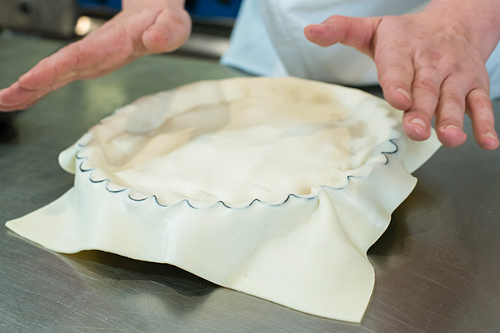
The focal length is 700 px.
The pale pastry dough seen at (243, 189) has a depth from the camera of 59.7 cm.
